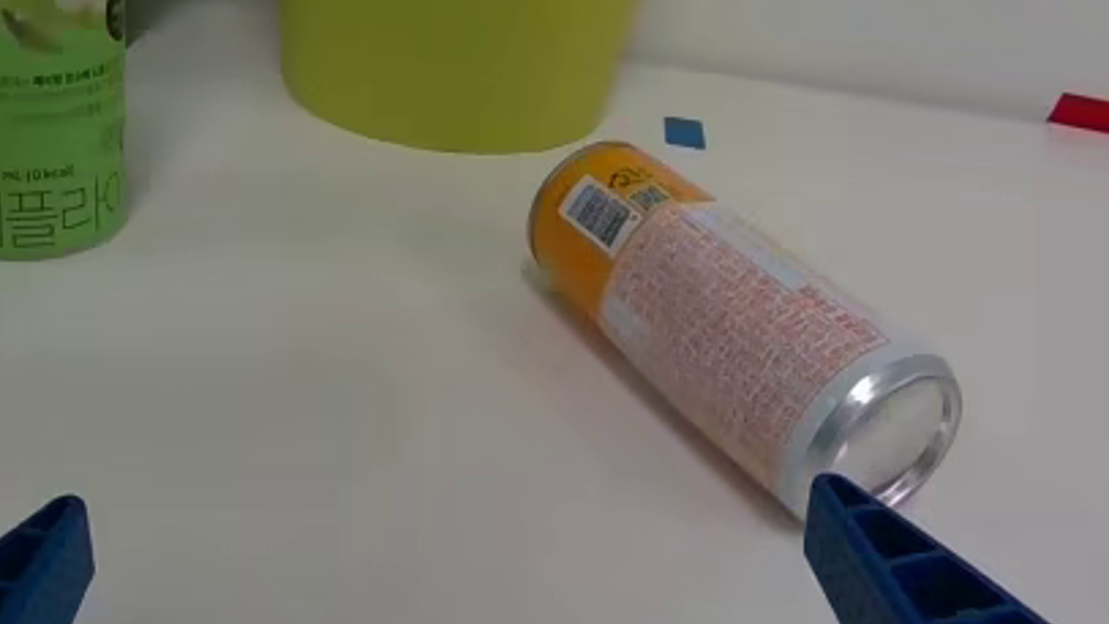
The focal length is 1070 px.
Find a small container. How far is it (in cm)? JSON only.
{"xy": [775, 363], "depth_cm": 26.1}
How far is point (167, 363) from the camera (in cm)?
30.1
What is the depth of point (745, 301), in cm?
27.5
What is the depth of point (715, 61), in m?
0.611
